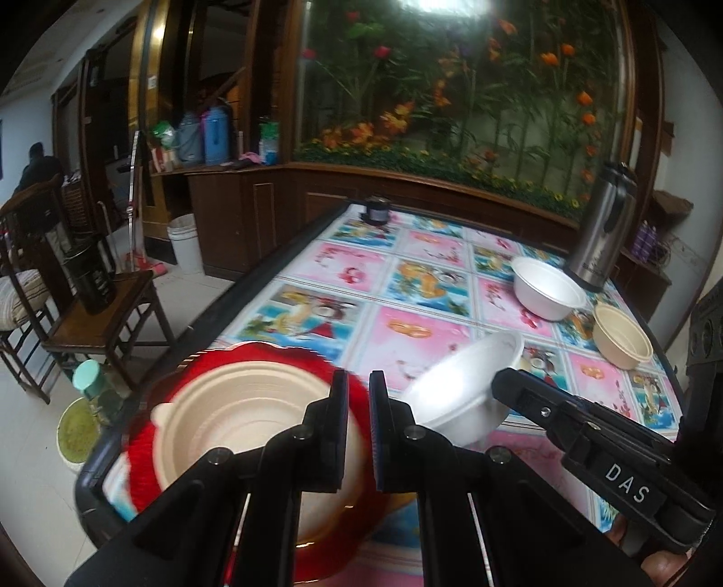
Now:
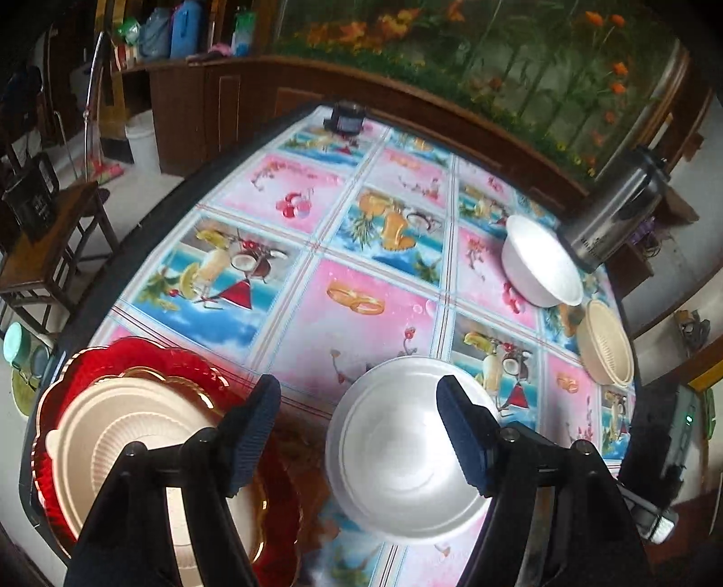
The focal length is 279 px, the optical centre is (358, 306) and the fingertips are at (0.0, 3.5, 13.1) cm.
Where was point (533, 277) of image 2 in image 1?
[539, 294]
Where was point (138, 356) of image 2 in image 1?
[261, 353]
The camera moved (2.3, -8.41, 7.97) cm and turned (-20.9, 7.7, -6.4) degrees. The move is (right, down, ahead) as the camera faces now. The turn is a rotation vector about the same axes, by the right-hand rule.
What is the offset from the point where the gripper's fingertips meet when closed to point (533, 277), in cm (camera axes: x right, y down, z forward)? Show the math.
Match in image 1: (539, 294)
Lens distortion: too large to triangulate
Depth by eye: about 26.9 cm
Right of the camera: about 19.8 cm
Down from the camera: about -3.3 cm
From the fingertips = (right, down, depth) - fingertips = (19.8, -3.3, 26.9) - (0.0, 3.5, 13.1) = (19.8, -6.8, 13.8) cm
Would the fingertips close on that exact spot? no
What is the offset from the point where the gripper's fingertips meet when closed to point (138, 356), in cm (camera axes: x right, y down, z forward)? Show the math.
Match in image 1: (261, 353)
Lens distortion: too large to triangulate
Depth by eye: about 13.7 cm
Right of the camera: about -14.2 cm
Down from the camera: about 3.3 cm
From the fingertips = (right, down, depth) - fingertips = (-14.2, 3.3, 13.7) - (0.0, 3.5, 13.1) = (-14.2, -0.2, 0.6) cm
Would the fingertips close on that exact spot? no
